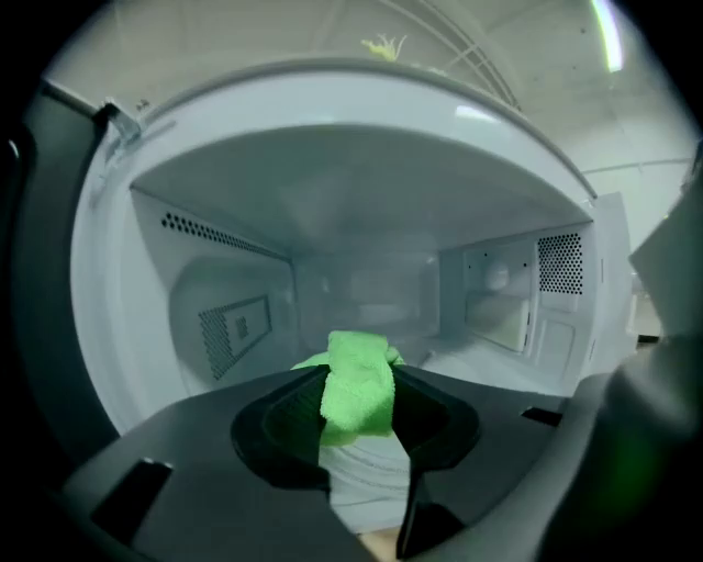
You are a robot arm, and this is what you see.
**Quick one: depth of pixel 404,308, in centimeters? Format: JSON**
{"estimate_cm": 31.6}

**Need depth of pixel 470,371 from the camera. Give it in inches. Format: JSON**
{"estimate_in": 7.6}

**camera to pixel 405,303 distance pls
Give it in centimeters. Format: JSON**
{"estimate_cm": 31.6}

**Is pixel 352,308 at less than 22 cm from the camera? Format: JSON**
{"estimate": false}

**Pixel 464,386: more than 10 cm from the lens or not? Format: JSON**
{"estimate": false}

